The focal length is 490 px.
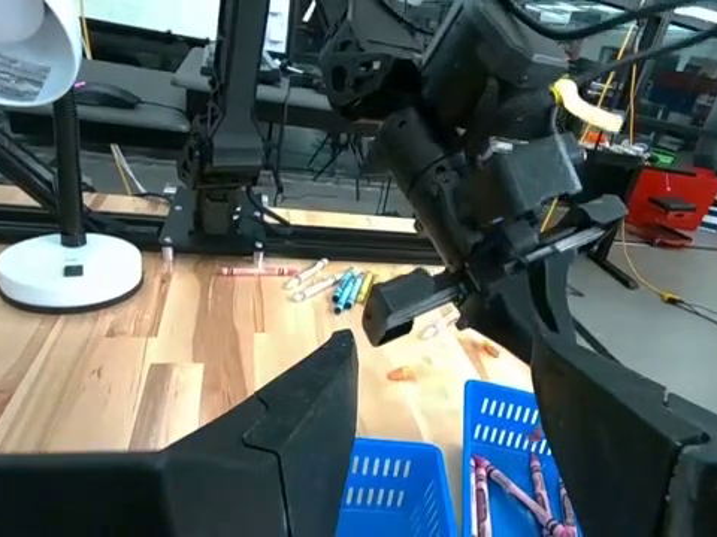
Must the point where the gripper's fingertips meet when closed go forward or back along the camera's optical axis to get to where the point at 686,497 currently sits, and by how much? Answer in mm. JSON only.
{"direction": "back", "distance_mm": 54}

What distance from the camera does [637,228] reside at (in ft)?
11.886

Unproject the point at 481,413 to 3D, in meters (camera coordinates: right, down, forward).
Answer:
(0.103, 0.121, 0.393)

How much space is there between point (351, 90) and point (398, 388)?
10.60 inches

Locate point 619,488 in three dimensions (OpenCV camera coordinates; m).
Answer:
(0.038, 0.033, 0.067)

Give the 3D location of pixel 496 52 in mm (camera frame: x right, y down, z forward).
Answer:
(75, -117, 254)

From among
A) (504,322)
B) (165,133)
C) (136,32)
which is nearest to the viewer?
(504,322)

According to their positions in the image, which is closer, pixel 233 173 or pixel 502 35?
pixel 502 35

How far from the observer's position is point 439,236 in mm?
290

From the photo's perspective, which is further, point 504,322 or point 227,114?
point 227,114

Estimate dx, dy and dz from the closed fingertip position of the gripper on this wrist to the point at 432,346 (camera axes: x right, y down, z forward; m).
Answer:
(0.061, 0.068, 0.419)

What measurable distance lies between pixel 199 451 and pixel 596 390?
0.191ft

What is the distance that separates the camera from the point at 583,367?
80mm

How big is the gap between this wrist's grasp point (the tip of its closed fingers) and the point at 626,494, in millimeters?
47

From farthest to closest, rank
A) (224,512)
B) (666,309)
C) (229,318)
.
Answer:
(666,309), (229,318), (224,512)

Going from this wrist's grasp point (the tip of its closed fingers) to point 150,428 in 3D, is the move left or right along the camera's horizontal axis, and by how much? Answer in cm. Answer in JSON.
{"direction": "left", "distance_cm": 17.6}

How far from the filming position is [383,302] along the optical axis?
0.255m

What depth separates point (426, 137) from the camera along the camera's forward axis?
0.304 meters

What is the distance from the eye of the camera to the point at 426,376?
18.80 inches

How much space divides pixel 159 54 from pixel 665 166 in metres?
3.015

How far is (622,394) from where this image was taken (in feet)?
0.229

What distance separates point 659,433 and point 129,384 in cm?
42.9

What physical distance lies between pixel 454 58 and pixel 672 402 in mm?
250

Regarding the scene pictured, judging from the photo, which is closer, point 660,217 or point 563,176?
point 563,176

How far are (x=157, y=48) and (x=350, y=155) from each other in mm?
1439

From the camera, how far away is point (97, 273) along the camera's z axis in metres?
0.509

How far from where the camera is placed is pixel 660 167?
2.642 m
